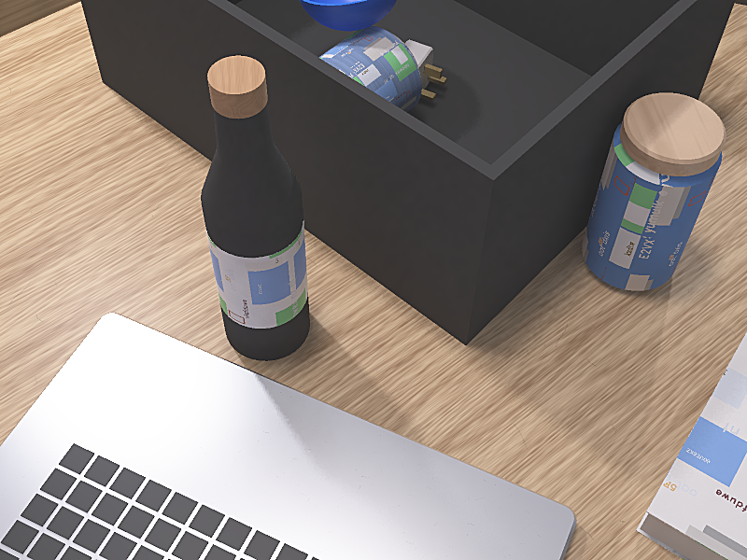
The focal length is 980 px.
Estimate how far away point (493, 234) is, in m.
0.602
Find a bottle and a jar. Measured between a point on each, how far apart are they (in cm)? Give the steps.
Bottle: at (254, 219), depth ≈ 56.2 cm
Jar: at (653, 189), depth ≈ 62.8 cm
Difference across the image ≈ 24.8 cm
Depth difference = 62.8 - 56.2 = 6.6 cm
Straight-line distance = sqrt(difference across the image^2 + depth difference^2) = sqrt(24.8^2 + 6.6^2) = 25.7 cm
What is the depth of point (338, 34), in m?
0.883
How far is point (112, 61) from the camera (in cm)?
80.3
